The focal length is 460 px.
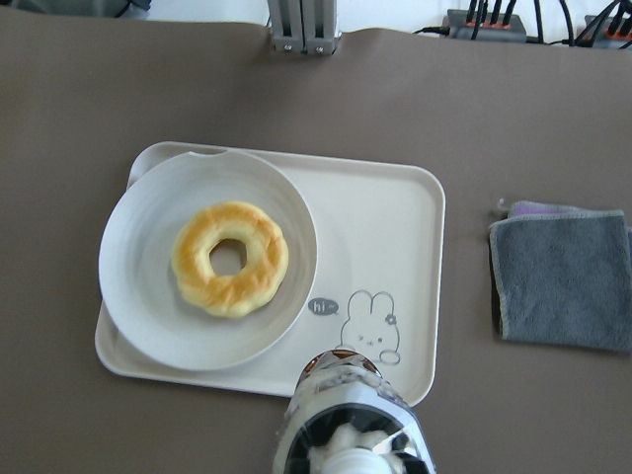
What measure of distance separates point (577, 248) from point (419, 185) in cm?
15.4

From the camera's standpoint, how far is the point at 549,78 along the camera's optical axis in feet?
1.525

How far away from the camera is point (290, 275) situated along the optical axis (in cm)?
41.3

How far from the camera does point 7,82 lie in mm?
478

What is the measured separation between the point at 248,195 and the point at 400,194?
14.5cm

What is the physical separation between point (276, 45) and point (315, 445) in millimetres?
413

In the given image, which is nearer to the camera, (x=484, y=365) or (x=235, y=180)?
(x=484, y=365)

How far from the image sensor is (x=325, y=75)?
1.546ft

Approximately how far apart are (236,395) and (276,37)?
1.148 ft

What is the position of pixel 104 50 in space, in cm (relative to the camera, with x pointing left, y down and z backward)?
(22.7, -19.7, -48.7)

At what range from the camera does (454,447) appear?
0.380m

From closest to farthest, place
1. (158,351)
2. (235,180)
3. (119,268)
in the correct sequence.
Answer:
(158,351), (119,268), (235,180)

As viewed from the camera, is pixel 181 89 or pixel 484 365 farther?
pixel 181 89

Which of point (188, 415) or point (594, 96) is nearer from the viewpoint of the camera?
point (188, 415)

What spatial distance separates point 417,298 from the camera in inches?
16.13

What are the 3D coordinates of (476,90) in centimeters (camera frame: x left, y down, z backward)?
(-16.1, -14.7, -46.3)

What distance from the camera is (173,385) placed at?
0.393 m

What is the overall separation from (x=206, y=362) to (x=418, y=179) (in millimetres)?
254

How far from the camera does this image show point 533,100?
0.459 metres

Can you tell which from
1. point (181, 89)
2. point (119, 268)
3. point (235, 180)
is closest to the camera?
point (119, 268)

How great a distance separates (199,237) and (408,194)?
0.198 meters

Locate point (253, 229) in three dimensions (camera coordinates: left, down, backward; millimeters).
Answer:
(57, -5, -409)

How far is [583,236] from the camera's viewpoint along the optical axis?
421mm
